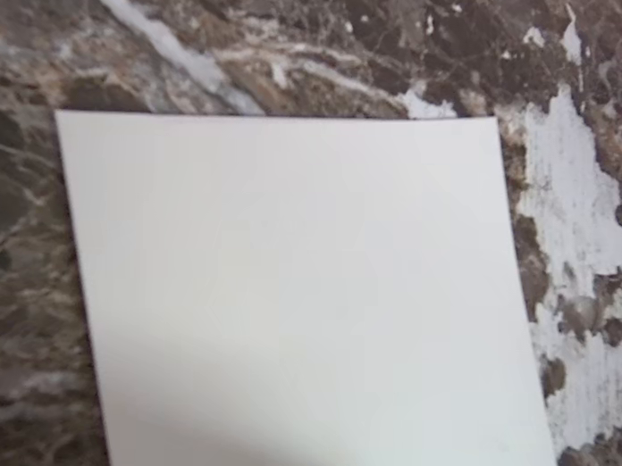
How far back from the lens is the point at (128,79)? Give it in inches.
=> ~4.4 inches
How much distance separates the camera from the point at (64,444)? Give it in inches.
=> ~3.6 inches
Who's farther from the camera here, the point at (617,357) or the point at (39,23)?
=> the point at (617,357)
